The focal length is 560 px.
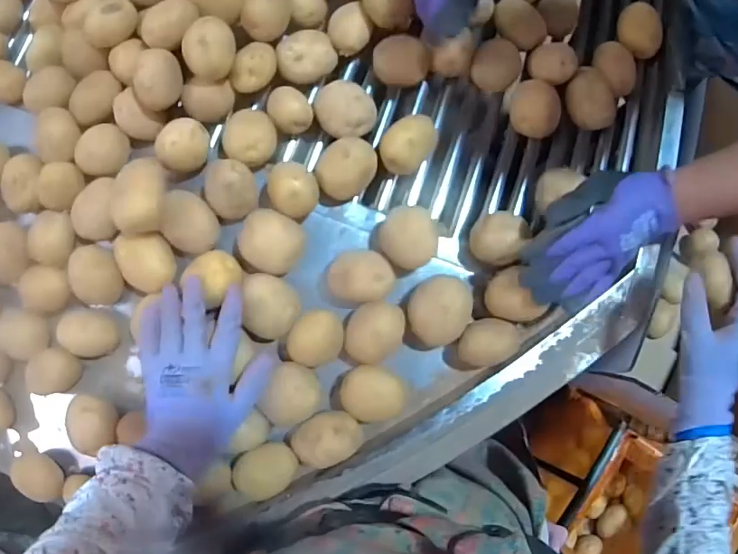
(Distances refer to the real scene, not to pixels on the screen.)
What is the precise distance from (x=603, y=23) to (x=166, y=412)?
665 millimetres

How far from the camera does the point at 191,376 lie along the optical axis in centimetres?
48.1

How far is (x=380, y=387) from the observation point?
0.52 m

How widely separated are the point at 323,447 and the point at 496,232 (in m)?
0.26

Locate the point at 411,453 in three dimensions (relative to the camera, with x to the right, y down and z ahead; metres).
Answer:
(0.045, 0.165, 0.508)

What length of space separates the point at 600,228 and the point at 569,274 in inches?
1.91

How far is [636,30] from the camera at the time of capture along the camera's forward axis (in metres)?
0.57

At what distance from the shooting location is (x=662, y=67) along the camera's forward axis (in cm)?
58.6

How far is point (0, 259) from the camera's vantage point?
52.1cm

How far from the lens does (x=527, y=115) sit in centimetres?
56.3

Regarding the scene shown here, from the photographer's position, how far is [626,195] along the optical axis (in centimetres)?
45.1

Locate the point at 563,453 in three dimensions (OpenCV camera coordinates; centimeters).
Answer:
(40.3, 35.0, 103.6)

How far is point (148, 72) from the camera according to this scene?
0.50 m

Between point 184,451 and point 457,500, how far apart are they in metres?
0.25

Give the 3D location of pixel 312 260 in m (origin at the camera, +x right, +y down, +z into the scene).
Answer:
(-0.059, -0.017, 0.581)

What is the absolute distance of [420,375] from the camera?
0.55 m
